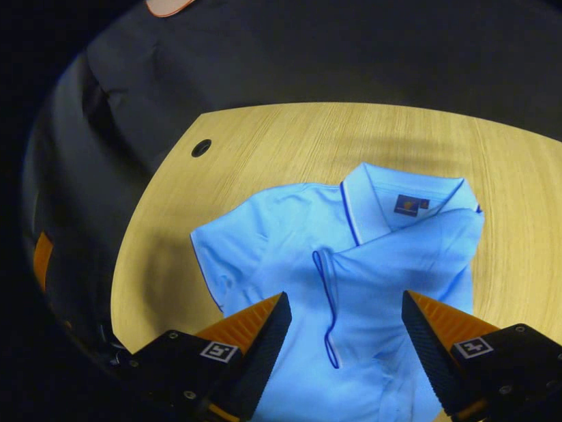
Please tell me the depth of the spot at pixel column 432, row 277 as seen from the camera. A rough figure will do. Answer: 18 centimetres.
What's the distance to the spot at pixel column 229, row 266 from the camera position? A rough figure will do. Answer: 28 centimetres.
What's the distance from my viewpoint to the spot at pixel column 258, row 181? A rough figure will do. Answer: 34 centimetres.
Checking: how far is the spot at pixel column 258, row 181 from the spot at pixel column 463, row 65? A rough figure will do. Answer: 38 centimetres.
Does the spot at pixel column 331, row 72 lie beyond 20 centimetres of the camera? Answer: Yes.
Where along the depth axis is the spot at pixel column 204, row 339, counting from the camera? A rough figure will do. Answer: 8 centimetres.
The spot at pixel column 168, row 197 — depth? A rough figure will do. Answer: 42 centimetres.
